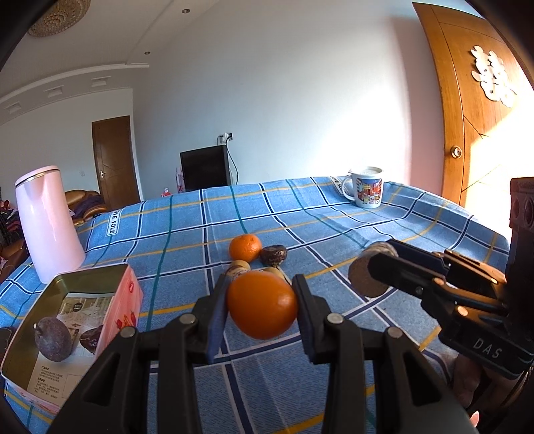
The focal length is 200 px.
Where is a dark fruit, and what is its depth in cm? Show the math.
Position in the image: (271, 255)
Edges: (259, 256), (286, 256)
Span in pixels = 286 − 259 = 27 px
Physical span ≈ 3.6 cm
Depth = focal length × physical span / span in pixels = 200 × 3.6 / 27 = 26.7 cm
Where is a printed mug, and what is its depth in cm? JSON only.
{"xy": [367, 183], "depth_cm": 44.6}
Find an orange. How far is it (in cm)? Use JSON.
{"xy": [262, 305], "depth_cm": 9.1}
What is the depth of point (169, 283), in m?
0.246
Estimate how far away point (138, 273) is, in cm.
26.6
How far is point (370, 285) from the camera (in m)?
0.124
